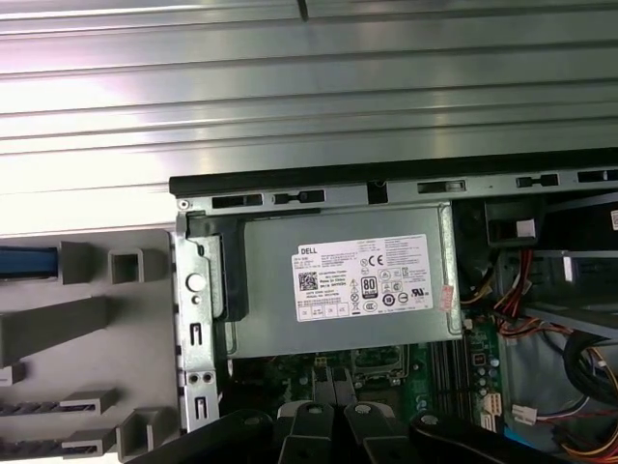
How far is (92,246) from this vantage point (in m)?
0.364

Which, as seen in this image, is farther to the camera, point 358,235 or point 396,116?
point 396,116

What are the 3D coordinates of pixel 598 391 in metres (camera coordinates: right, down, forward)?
(0.244, 0.130, 0.319)

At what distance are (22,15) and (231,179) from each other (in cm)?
35.1

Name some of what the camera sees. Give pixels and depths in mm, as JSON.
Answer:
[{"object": "table", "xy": [291, 116], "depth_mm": 379}, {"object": "power-supply box", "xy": [338, 338], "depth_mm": 215}, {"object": "white paper label", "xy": [362, 280], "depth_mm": 216}]

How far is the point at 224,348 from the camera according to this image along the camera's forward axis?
0.692ft

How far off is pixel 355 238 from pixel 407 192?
0.038m

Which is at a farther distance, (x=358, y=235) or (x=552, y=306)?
(x=552, y=306)

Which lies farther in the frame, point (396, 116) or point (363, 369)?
point (396, 116)

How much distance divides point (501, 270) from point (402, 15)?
10.73 inches

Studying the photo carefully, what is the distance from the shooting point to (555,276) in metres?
0.367

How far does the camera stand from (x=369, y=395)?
1.150ft

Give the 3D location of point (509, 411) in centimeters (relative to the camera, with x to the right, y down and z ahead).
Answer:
(19.1, 16.6, 36.1)

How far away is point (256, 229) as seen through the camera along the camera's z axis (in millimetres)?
214

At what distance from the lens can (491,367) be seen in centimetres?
35.5

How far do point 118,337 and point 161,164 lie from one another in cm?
17.1

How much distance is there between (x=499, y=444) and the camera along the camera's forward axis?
89 mm

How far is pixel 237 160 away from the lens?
37.5cm
